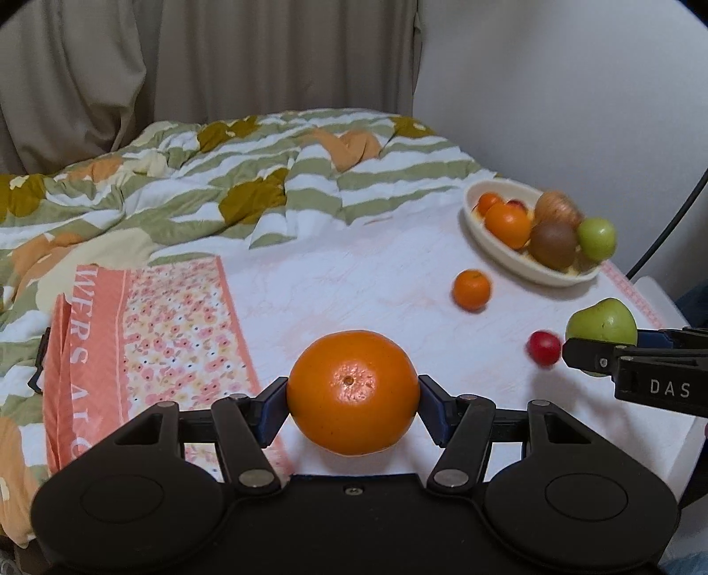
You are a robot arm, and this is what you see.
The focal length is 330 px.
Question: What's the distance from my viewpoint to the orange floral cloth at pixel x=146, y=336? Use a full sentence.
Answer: Seen from the camera, the orange floral cloth at pixel x=146, y=336 lies at a depth of 24.4 cm.

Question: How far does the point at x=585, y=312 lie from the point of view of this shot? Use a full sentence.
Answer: Along the camera's viewing axis, the point at x=585, y=312 is 17.5 cm out.

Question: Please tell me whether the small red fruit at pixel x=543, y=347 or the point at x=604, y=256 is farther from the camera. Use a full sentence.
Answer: Measured from the camera, the farther of the small red fruit at pixel x=543, y=347 and the point at x=604, y=256 is the point at x=604, y=256.

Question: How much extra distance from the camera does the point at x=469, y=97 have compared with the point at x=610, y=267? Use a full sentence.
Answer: Compared with the point at x=610, y=267, the point at x=469, y=97 is farther from the lens by 62.4 cm.

